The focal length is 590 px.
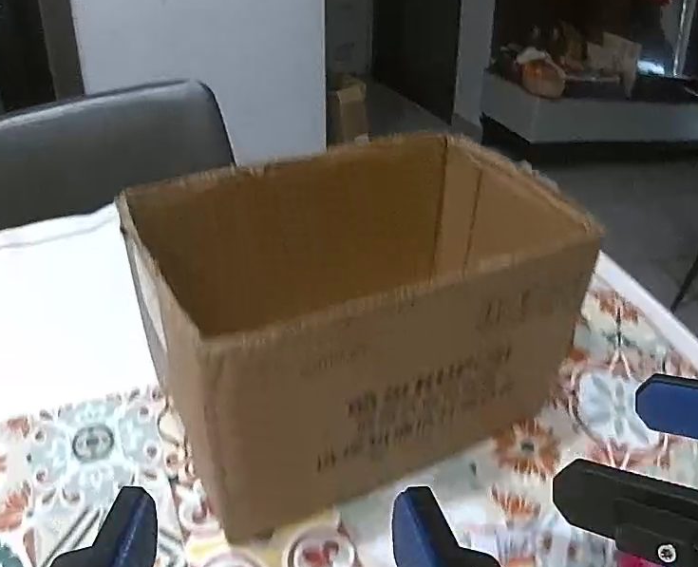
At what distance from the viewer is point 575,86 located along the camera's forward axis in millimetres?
2275

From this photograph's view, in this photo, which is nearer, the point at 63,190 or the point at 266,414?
the point at 266,414

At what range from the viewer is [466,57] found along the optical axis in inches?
105.58

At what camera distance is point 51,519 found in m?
0.302

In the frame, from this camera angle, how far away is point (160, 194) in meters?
0.318

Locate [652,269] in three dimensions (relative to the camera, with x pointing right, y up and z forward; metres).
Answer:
(1.125, 0.080, 1.953)

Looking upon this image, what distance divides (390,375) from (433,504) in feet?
0.529

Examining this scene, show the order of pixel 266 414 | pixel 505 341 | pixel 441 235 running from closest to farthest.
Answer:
pixel 266 414 → pixel 505 341 → pixel 441 235

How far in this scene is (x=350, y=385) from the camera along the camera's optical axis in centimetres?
26.1

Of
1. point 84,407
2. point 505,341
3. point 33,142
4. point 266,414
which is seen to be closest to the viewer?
point 266,414

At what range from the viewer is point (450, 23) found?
8.990ft

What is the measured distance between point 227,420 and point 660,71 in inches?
133.74

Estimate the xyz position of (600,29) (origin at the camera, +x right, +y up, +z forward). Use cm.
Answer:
(123.6, 124.0, 245.6)

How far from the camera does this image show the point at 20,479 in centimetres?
32.3

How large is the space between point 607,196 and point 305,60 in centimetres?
161.2

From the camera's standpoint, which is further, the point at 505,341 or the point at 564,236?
the point at 564,236

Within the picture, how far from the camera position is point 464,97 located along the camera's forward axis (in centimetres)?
279.8

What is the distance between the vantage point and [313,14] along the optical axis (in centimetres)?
134.4

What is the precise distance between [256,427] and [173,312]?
63 mm

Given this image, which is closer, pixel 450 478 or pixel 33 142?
pixel 450 478

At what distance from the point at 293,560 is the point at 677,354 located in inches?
14.66

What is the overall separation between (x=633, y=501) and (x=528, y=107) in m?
2.411

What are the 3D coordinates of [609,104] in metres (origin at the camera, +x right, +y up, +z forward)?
(1.178, 0.818, 2.363)
